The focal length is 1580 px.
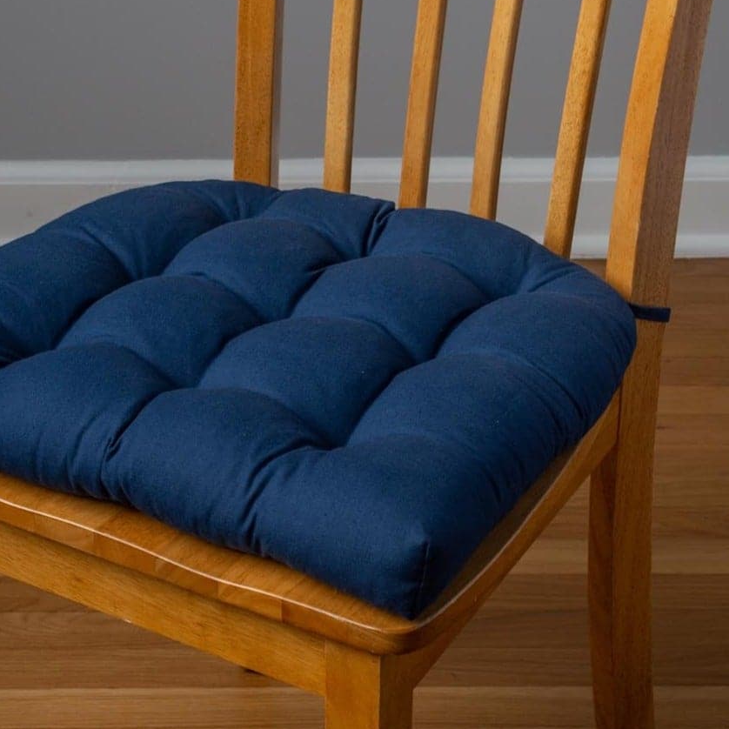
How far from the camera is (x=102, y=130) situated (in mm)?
2146

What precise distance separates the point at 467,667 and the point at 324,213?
0.49 metres

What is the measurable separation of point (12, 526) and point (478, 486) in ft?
0.89

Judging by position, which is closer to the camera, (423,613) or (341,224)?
(423,613)

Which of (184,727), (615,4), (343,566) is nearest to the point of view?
(343,566)

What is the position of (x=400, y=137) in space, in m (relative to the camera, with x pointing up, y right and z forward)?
(0.31, 0.05, 2.16)

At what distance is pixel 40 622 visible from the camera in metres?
1.43

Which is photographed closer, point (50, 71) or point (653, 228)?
point (653, 228)

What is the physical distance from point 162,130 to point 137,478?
1.40m

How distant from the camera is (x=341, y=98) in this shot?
3.72 ft

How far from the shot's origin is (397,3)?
208 centimetres

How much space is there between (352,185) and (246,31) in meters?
1.03

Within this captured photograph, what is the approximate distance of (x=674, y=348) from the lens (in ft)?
6.41

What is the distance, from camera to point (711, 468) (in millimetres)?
1689

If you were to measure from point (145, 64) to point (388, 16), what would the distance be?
1.09 ft

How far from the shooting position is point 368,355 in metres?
0.89

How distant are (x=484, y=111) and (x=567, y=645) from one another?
0.55 meters

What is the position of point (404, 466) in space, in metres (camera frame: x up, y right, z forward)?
(-0.05, 0.02, 0.78)

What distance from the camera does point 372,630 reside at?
758 mm

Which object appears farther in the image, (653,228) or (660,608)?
(660,608)

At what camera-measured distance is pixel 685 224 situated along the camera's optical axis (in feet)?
7.26

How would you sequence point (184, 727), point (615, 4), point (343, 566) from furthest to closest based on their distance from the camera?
point (615, 4)
point (184, 727)
point (343, 566)

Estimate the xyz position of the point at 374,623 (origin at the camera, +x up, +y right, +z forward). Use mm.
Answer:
(-125, 5, 760)
